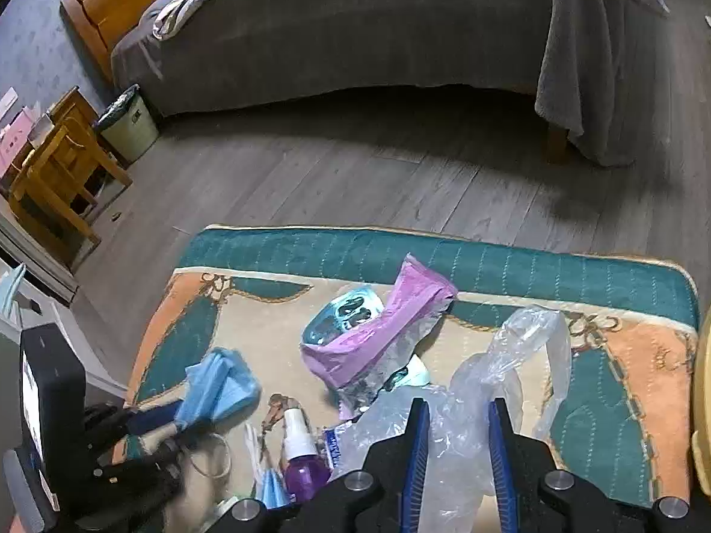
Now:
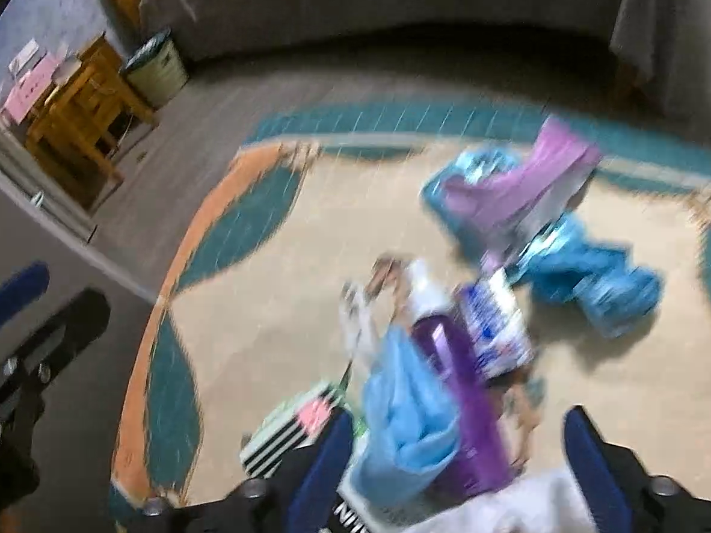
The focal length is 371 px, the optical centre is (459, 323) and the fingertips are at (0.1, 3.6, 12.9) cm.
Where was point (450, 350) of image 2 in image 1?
[311, 485]
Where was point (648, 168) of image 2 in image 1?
[511, 292]
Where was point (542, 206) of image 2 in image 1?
[385, 361]
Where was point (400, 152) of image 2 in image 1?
[292, 287]
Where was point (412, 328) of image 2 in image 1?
[287, 464]
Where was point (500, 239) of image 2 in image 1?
[349, 395]
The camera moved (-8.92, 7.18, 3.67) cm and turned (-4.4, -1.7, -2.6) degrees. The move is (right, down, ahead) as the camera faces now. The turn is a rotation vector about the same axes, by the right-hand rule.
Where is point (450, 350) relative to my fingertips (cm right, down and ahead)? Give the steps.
Match in image 1: (311, 485)
Lens distortion: too large to triangulate
Depth ≈ 18.0 cm
Right of the camera = (x − centre x) × depth / focal length = (450 − 459) × 18.0 / 371 = -0.4 cm
Down from the camera = (y − centre y) × depth / focal length = (350 − 323) × 18.0 / 371 = 1.3 cm
Offset = (right, down, depth) − fingertips = (-0.4, 1.3, 18.0) − (0.1, 3.6, 12.9) = (-0.5, -2.3, 5.1) cm
Would closing now pinch that exact spot? no
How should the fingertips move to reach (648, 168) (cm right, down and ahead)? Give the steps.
Match in image 1: (511, 292)
Lens distortion: too large to triangulate
Depth ≈ 22.1 cm
Right of the camera ≈ 13.4 cm
Down from the camera ≈ -11.0 cm
Offset = (right, down, depth) − fingertips = (13.4, -11.0, 22.1) − (0.1, 3.6, 12.9) = (13.3, -14.6, 9.2) cm
Would closing now pinch that exact spot? no
